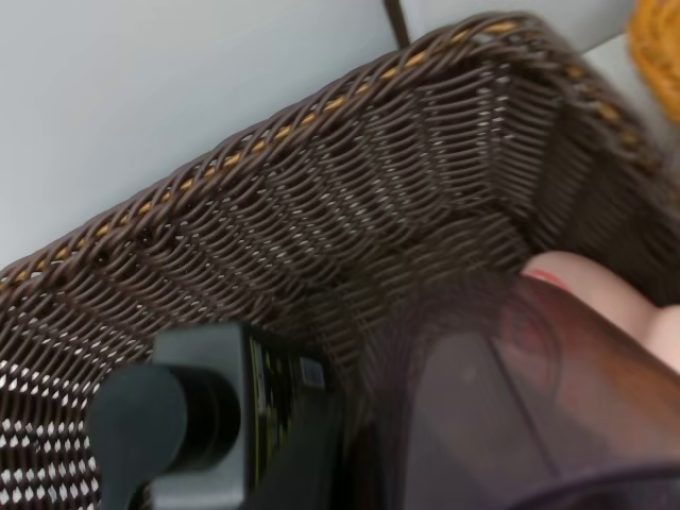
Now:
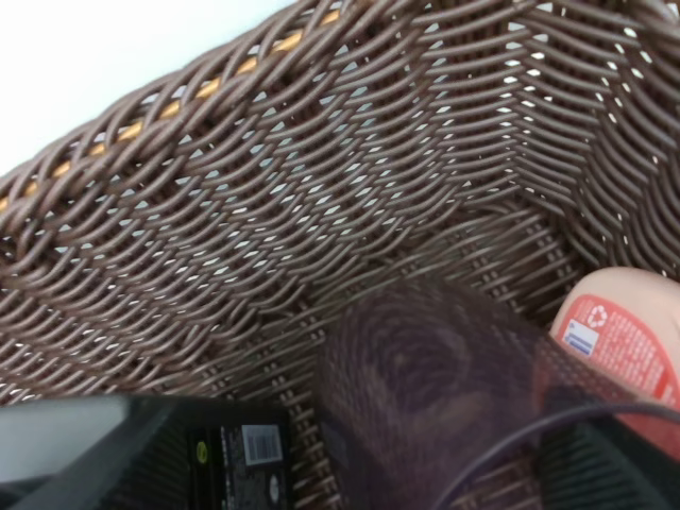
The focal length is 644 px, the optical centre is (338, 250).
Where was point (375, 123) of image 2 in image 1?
[391, 153]
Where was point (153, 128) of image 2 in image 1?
[247, 159]
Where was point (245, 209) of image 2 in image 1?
[301, 211]
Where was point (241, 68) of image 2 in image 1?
[305, 119]
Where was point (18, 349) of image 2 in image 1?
[138, 309]
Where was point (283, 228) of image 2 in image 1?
[326, 225]
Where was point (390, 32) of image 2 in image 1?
[401, 96]
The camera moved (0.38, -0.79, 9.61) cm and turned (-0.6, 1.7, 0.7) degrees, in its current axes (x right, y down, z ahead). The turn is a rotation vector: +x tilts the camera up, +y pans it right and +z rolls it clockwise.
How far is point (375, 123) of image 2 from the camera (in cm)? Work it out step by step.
In image 1: (391, 153)
Lens distortion: small
Without the rotation = (391, 153) rotated by (0.6, -1.7, -0.7) degrees = (371, 146)
Shift in y = 146 - 123 = 23 px
Pixels from centre = 146 - 250 = -104 px
Depth = (focal length * move down - pixels from centre * move ahead) / shift = (644 * (-0.79) - (-104) * 9.61) / 23 = (-508.76 - (-999.44)) / 23 = 490.68 / 23 = 21.3 cm
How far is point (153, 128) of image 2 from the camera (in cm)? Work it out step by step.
In image 1: (247, 159)
Lens distortion: small
Without the rotation = (247, 159) rotated by (0.6, -1.7, -0.7) degrees = (226, 153)
Shift in x = 226 - 153 = 73 px
Pixels from centre = 226 - 338 = -112 px
Depth = (focal length * move right - pixels from centre * move ahead) / shift = (644 * 0.38 - (-112) * 9.61) / 73 = (244.72 - (-1076.32)) / 73 = 1321.04 / 73 = 18.1 cm
